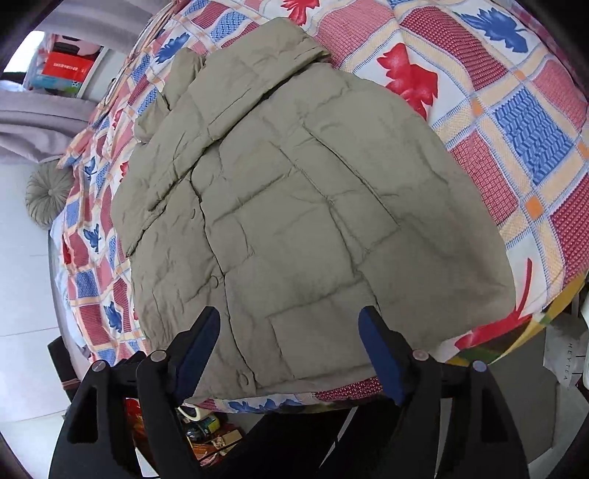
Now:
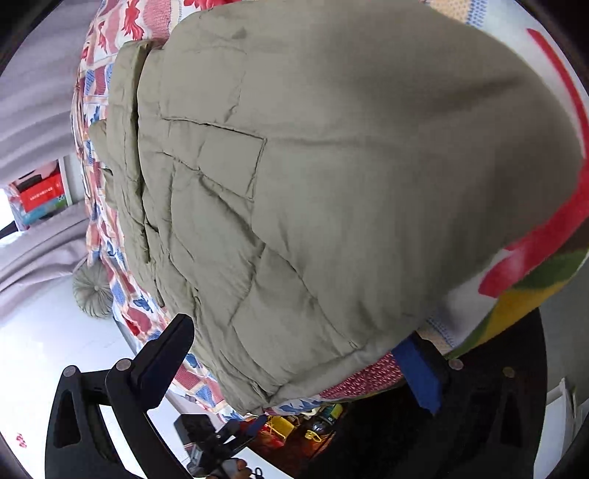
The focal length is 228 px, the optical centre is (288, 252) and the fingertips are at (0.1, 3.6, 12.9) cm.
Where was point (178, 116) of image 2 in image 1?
[329, 144]
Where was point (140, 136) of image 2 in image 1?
[258, 114]
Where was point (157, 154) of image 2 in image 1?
[271, 145]
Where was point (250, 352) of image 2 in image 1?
[282, 349]
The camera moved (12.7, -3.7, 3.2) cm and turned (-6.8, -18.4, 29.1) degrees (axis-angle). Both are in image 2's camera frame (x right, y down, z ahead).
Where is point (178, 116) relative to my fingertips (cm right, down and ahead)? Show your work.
Match in image 1: (329, 144)
Lens distortion: too large to triangulate
Depth ≈ 14.0 cm
Right of the camera ≈ -8.6 cm
Down from the camera ≈ -10.7 cm
From the fingertips = (right, down, depth) - fingertips = (-8.6, -10.7, 14.0) - (0.1, 3.6, 12.9) = (-8.7, -14.3, 1.1) cm
Between the fingers? no
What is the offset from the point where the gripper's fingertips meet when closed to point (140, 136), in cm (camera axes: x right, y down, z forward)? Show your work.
Match in image 1: (258, 114)
Lens distortion: too large to triangulate
Depth ≈ 20.5 cm
Right of the camera ≈ -17.8 cm
Down from the camera ≈ -14.0 cm
From the fingertips = (right, down, depth) - fingertips = (-17.8, -14.0, 20.5) - (0.1, 3.6, 12.9) = (-17.9, -17.6, 7.6) cm
Between the fingers? no
